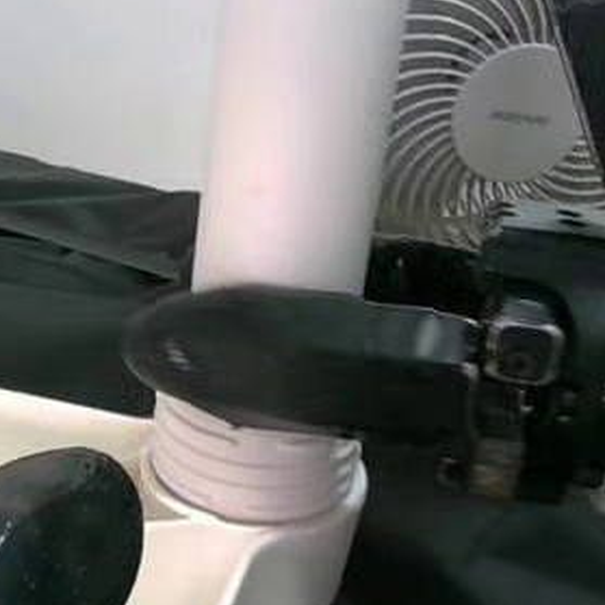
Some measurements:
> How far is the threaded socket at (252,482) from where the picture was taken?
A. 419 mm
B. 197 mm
B
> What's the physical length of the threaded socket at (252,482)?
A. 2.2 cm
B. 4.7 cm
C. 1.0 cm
B
